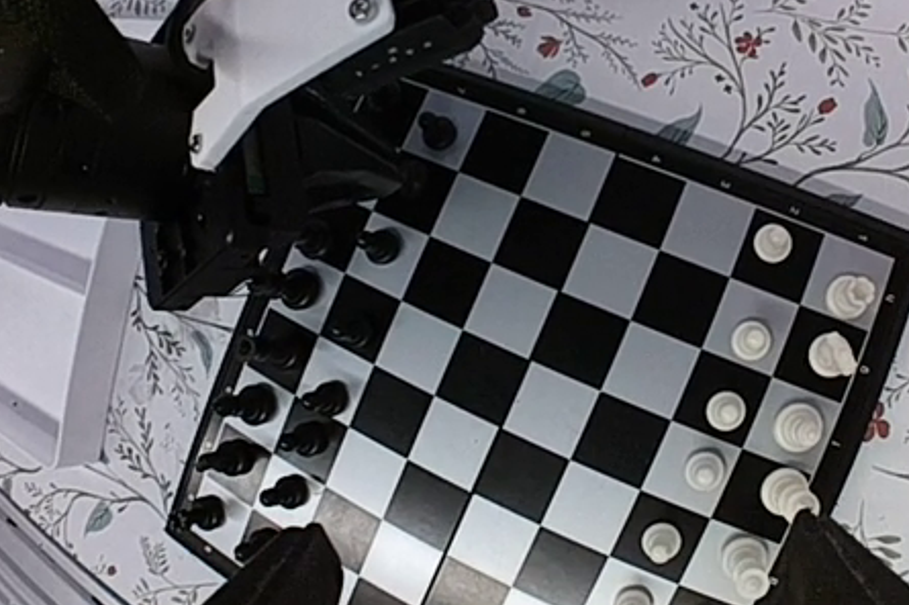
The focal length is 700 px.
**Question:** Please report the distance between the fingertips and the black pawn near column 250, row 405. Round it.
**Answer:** Approx. 26 centimetres.

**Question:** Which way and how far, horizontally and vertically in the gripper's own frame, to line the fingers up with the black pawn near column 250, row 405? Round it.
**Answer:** You'd move 14 centimetres left and 13 centimetres down.

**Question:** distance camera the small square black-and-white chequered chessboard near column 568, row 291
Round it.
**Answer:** Approx. 29 centimetres.

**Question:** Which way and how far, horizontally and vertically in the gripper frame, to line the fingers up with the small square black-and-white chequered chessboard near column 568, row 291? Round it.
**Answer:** Move 1 centimetre right and 7 centimetres down.

